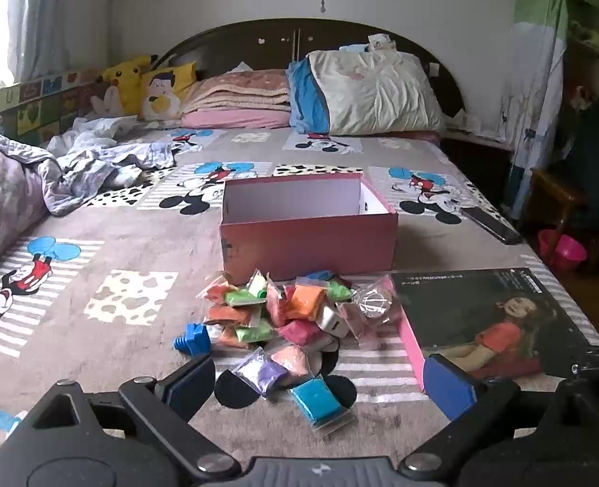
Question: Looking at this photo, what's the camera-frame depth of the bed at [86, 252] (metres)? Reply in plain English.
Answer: Around 0.65 m.

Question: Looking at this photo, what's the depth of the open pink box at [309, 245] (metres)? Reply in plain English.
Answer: Around 0.55 m.

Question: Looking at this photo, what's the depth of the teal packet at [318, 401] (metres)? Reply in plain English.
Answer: Around 0.36 m.

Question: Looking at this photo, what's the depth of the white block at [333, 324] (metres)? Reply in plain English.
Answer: Around 0.44 m.

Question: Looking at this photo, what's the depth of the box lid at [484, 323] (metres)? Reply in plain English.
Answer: Around 0.43 m.

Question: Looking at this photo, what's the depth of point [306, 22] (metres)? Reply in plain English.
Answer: Around 1.76 m.

